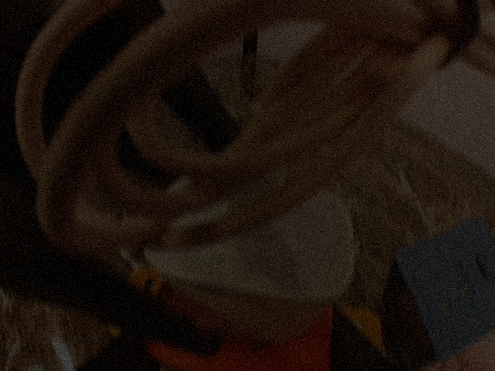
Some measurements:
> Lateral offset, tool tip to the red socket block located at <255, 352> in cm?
0.4 centimetres to the right
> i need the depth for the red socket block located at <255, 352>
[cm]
about 6.8 centimetres
